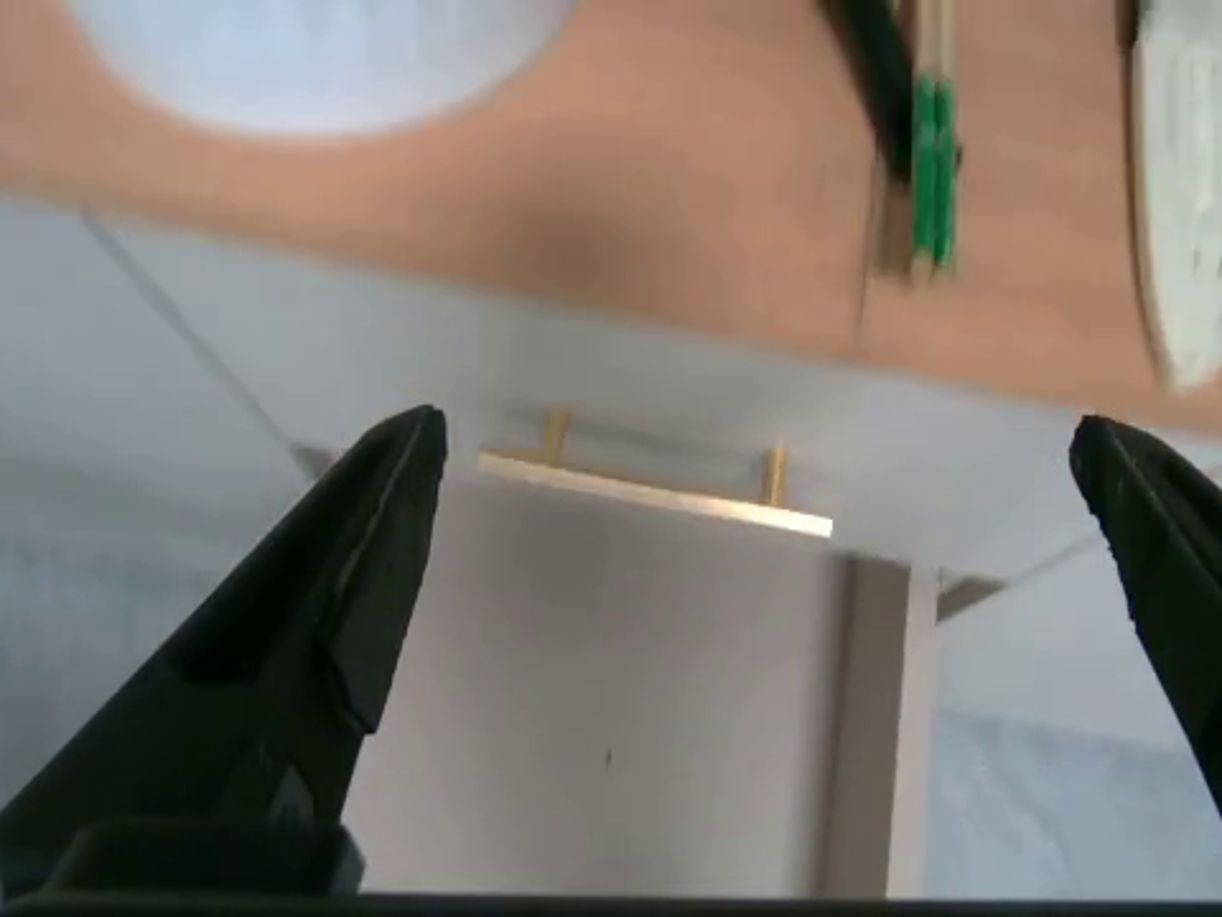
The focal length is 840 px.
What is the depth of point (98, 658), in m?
0.944
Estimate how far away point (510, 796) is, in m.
0.553
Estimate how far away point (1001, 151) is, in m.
0.290
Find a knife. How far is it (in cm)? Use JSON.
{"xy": [1200, 177], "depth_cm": 27.9}
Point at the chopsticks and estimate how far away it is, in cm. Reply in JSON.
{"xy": [930, 154], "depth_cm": 25.8}
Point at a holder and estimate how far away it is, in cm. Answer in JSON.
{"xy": [311, 59], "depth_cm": 21.9}
